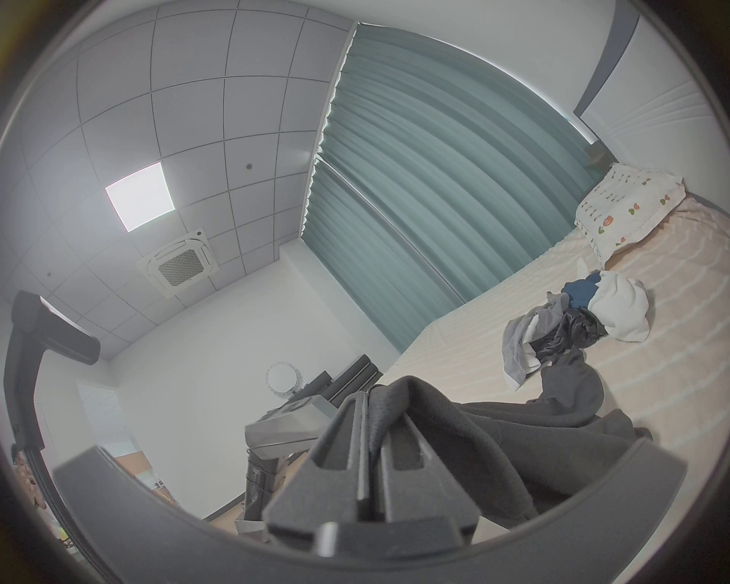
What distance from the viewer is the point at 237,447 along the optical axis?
2.102 metres

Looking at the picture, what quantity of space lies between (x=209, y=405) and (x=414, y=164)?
4027mm

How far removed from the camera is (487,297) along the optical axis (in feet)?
4.094

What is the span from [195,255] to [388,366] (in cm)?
326.7

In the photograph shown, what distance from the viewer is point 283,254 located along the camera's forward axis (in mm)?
3436

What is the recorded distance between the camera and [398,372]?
1387 mm

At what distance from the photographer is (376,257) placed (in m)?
2.516

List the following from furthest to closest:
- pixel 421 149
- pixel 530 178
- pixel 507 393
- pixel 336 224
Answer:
1. pixel 336 224
2. pixel 421 149
3. pixel 530 178
4. pixel 507 393

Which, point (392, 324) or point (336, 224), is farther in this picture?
point (392, 324)

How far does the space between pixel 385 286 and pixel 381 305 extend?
392mm

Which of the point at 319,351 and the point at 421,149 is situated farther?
the point at 319,351

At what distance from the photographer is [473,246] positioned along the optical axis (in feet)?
5.213

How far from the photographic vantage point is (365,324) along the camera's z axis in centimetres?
326.9

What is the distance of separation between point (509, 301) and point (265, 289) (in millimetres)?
3501

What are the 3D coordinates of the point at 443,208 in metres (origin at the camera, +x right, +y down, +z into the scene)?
(0.710, -0.751, 1.601)

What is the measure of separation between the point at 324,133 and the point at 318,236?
158.0 centimetres

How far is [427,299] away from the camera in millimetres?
2270

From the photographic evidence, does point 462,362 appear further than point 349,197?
No

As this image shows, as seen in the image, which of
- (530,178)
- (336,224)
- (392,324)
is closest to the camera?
(530,178)

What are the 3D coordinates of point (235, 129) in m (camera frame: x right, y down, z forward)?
(-1.211, -1.538, 1.309)

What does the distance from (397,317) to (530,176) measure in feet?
7.473

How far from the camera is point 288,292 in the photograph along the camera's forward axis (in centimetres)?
341.2

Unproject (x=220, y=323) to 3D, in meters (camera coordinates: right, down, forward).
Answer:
(-2.368, 0.507, 2.792)
